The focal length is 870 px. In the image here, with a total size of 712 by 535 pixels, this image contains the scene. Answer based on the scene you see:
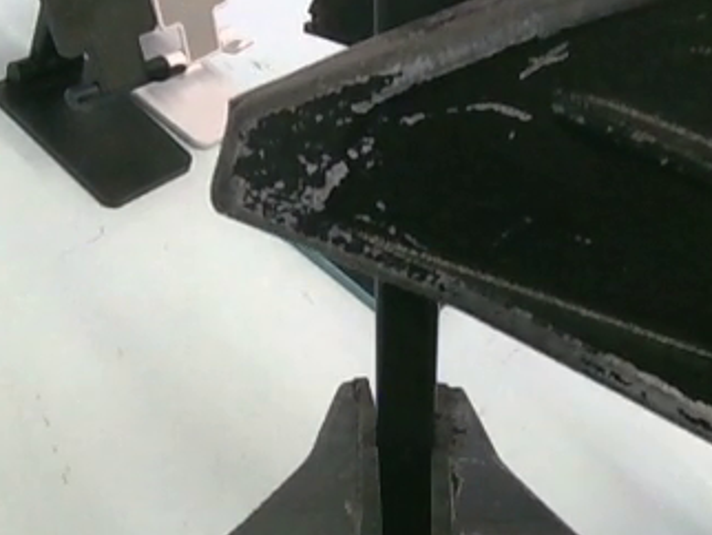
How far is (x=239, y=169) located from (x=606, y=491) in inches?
18.85

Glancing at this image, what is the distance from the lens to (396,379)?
109mm

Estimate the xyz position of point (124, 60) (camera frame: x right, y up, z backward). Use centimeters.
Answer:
(-13.3, 12.0, -51.3)

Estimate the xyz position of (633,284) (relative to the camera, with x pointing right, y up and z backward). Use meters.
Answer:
(0.031, -0.002, -0.093)

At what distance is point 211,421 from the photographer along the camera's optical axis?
464 millimetres

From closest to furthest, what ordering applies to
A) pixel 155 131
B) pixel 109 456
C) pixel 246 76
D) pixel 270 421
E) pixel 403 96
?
pixel 403 96
pixel 109 456
pixel 270 421
pixel 155 131
pixel 246 76

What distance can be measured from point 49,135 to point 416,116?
0.495 meters

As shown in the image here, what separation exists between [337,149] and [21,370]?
1.304ft

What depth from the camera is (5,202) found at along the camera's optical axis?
508 millimetres

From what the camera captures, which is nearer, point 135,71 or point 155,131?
point 135,71

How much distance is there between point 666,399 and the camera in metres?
0.093

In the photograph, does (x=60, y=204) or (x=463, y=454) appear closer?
(x=463, y=454)

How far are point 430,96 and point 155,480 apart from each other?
38.3cm

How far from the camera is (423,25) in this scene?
0.090 m

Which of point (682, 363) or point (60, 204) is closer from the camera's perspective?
point (682, 363)

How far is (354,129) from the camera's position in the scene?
9.1 cm

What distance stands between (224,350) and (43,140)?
175 millimetres

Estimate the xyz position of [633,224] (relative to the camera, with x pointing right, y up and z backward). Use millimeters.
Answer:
(30, 5, -90)

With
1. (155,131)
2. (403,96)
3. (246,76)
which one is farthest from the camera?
(246,76)

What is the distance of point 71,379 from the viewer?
453 millimetres

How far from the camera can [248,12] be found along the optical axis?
0.696 m

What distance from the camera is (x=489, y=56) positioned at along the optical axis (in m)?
0.085

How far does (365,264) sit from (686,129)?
3.7 cm
